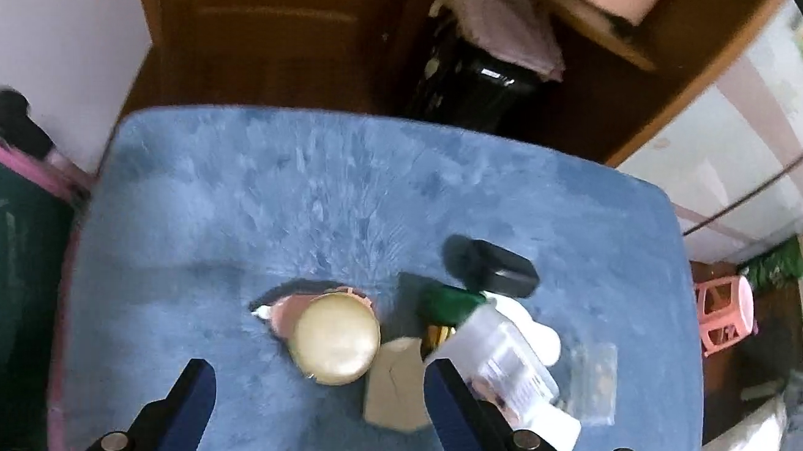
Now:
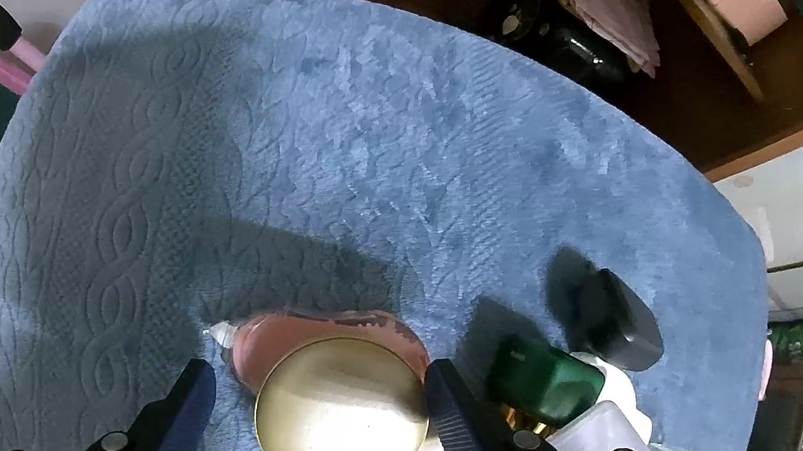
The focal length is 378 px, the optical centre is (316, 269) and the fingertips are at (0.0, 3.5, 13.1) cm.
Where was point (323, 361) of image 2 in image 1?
[318, 308]
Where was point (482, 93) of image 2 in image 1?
[384, 156]
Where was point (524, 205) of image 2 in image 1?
[420, 216]
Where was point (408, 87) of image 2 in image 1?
[338, 164]
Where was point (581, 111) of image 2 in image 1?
[456, 146]
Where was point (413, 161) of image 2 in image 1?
[348, 206]
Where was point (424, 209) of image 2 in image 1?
[358, 231]
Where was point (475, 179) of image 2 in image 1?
[387, 208]
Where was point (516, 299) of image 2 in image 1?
[424, 270]
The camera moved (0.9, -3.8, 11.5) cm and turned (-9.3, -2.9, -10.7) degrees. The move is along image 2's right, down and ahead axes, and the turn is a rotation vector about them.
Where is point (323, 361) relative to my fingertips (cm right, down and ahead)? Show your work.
Same point in image 1: (318, 308)
Lens distortion: small
Corrected for the turn = (318, 308) rotated by (9.3, 2.9, 10.7) degrees = (335, 248)
Disparity in y = 248 - 361 = -113 px
Pixels from centre = 248 - 269 = -21 px
Depth = (focal length · move down - pixels from centre · move ahead) / disparity = (378 · (-3.8) - (-21) · 11.5) / (-113) = (-1436.4 - (-241.5)) / (-113) = -1194.9 / (-113) = 10.6 cm
Right of the camera = (x - centre x) · depth / focal length = (323 - 316) · 10.6 / 378 = 0.2 cm
Down from the camera = (y - centre y) · depth / focal length = (361 - 269) · 10.6 / 378 = 2.6 cm
From the fingertips = (right, down, depth) - fingertips = (0.2, 2.6, 10.6) - (0.0, 3.5, 13.1) = (0.2, -0.9, -2.5) cm
Would closing now pinch that exact spot? maybe
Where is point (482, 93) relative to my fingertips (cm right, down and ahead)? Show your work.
Same point in image 1: (384, 156)
Lens distortion: too large to triangulate
Depth ≈ 15.3 cm
Right of the camera ≈ 7.9 cm
Down from the camera ≈ -8.4 cm
From the fingertips = (right, down, depth) - fingertips = (7.9, -8.4, 15.3) - (0.0, 3.5, 13.1) = (7.9, -11.9, 2.2) cm
Would closing now pinch that exact spot? no
